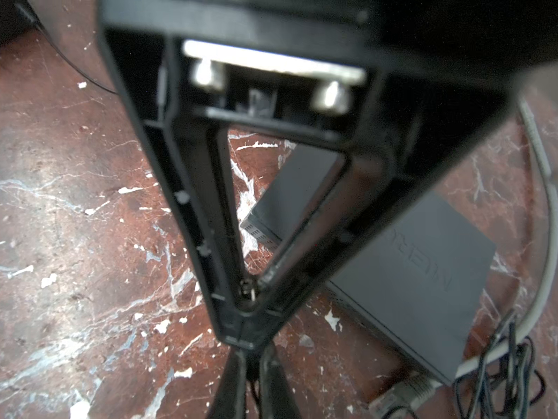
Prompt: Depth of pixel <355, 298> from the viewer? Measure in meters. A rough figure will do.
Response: 0.15 meters

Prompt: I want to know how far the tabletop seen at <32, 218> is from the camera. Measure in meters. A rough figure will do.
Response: 0.12 meters

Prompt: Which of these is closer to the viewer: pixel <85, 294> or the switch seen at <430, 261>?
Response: Pixel <85, 294>

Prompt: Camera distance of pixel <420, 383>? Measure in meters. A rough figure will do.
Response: 0.17 meters

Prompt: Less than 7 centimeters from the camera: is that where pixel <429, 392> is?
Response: No

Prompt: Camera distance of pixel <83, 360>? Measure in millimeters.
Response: 116 millimeters

